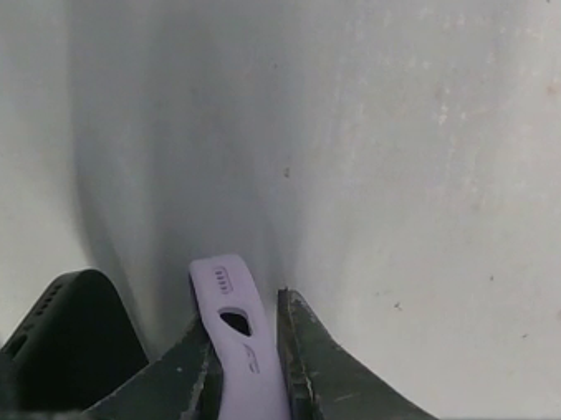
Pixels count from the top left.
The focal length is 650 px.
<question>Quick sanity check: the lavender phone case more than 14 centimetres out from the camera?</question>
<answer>no</answer>
